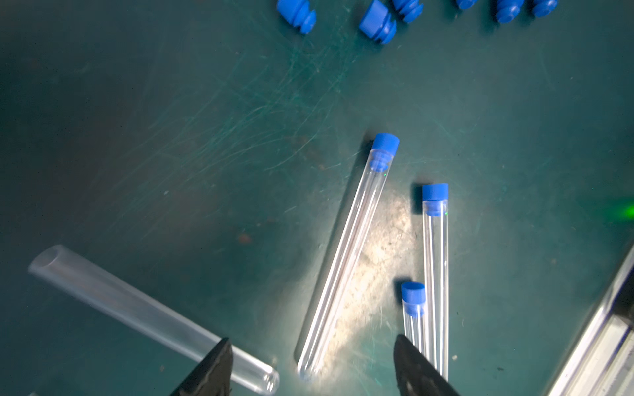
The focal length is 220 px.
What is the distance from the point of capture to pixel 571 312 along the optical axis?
0.628ft

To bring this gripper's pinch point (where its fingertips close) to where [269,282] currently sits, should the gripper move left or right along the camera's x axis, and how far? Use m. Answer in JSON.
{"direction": "left", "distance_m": 0.030}

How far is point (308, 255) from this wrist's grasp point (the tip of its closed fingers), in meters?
0.058

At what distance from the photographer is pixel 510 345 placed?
18.5 cm

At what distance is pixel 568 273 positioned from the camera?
18.7 cm

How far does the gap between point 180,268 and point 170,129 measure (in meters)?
0.078

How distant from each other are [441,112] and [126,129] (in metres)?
0.200

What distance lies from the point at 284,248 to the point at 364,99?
0.349ft

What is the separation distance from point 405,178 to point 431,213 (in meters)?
0.031

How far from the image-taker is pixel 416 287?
0.523 feet

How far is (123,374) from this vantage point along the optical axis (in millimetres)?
137

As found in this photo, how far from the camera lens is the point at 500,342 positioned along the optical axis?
0.598ft

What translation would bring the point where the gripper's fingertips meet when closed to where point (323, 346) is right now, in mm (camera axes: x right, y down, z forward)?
(7, 43, 62)

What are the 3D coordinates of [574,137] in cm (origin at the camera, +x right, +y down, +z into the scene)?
(20.6, -5.1, 17.5)

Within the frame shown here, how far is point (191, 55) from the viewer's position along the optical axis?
12.8 centimetres

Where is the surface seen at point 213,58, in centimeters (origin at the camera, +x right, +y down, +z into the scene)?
(-5.9, -8.1, 13.0)

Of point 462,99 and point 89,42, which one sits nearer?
point 89,42

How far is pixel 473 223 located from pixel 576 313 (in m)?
0.134

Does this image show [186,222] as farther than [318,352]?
No

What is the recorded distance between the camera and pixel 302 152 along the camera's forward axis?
0.143 meters

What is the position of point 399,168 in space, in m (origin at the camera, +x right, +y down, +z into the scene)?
(0.059, -0.024, 0.154)

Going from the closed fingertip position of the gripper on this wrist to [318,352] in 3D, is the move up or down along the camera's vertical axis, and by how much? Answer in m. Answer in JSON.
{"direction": "down", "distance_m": 0.047}

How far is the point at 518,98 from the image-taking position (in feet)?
0.539

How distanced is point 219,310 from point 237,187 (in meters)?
0.075

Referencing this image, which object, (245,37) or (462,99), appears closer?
(245,37)
